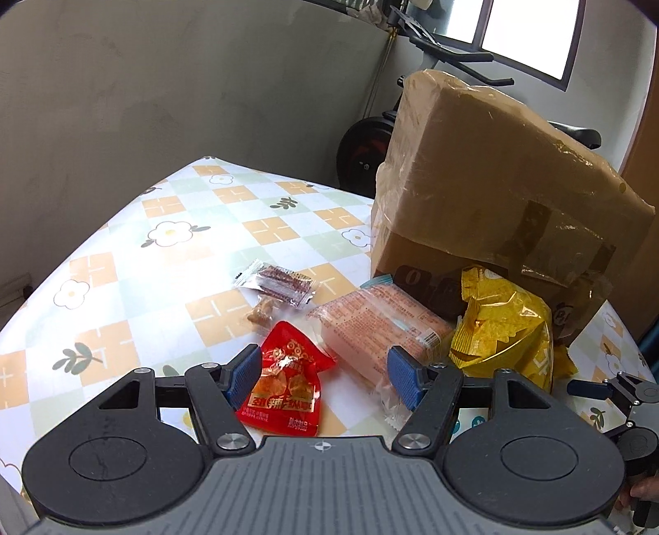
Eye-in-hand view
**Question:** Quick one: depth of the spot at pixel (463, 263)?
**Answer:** Approximately 0.265 m.

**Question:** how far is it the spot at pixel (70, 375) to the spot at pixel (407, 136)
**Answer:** Close to 0.364 m.

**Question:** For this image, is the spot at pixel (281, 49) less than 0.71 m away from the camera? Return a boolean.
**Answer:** false

